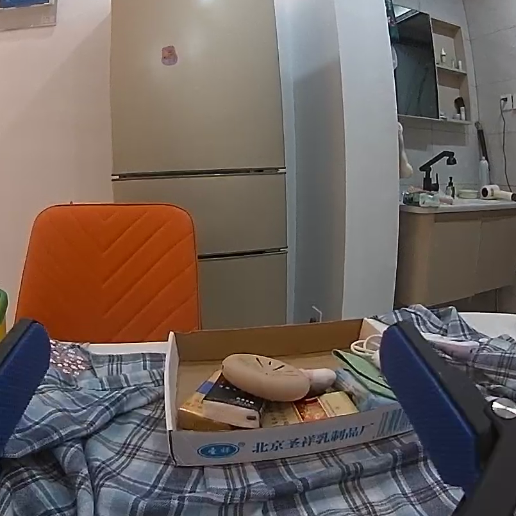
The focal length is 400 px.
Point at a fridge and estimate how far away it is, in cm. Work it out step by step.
Pixel: (198, 127)
Opposite edges: (112, 130), (283, 127)
Size in pixels = √((283 − 112)² + (130 − 127)²) = 171 px
Actual size ≈ 51.9 cm
Distance = focal length × actual size ÷ size in pixels = 400 × 51.9 ÷ 171 = 121.4 cm
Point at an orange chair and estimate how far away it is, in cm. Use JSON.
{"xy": [111, 268], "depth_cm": 71.7}
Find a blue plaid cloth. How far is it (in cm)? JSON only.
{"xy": [150, 505], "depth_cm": 20.6}
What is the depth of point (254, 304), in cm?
121.8
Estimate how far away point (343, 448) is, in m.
0.278
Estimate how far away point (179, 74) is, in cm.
112.4
